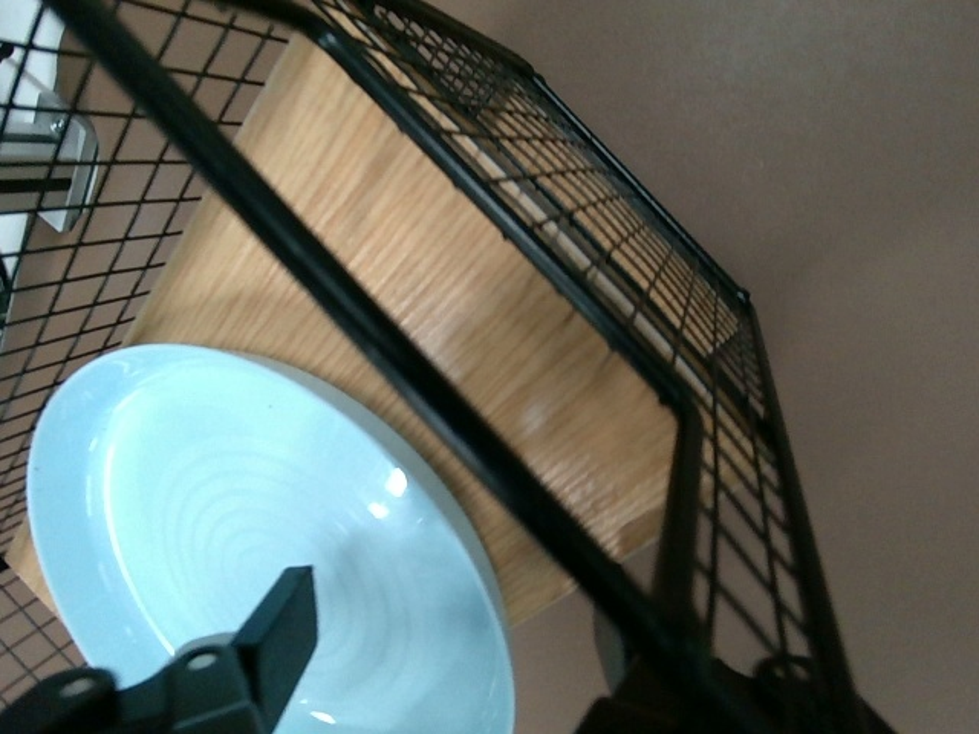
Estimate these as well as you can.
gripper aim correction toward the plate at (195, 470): Left: 87 mm, then up: 23 mm.
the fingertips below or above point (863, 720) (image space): Above.
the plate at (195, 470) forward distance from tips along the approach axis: 33 mm.
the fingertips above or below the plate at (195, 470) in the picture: Below.
